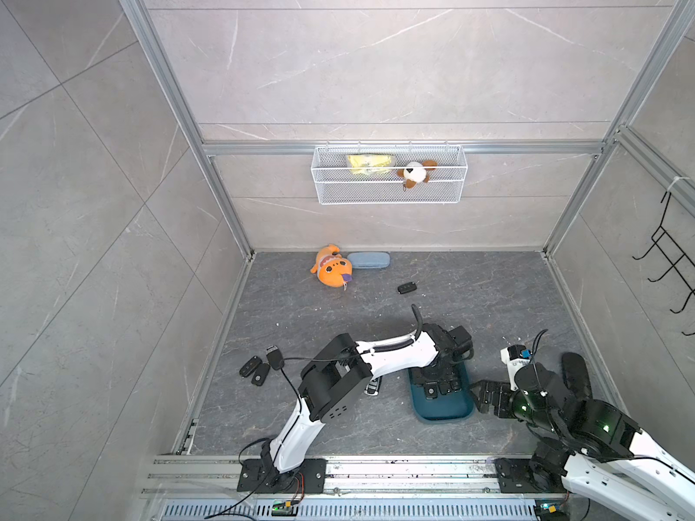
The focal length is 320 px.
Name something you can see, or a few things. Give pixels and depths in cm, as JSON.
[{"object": "black oblong object", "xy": [575, 371], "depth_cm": 88.0}, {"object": "black key", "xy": [409, 287], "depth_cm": 110.5}, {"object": "orange plush toy", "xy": [333, 270], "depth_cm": 106.4}]
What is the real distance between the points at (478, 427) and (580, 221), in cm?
78.4
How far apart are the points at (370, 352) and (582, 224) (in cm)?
95.0
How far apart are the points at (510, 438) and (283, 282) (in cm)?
85.6
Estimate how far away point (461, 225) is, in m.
1.186
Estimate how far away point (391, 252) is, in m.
1.236
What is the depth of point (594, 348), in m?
1.021
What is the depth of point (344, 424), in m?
0.830
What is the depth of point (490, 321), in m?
1.036
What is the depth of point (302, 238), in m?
1.235
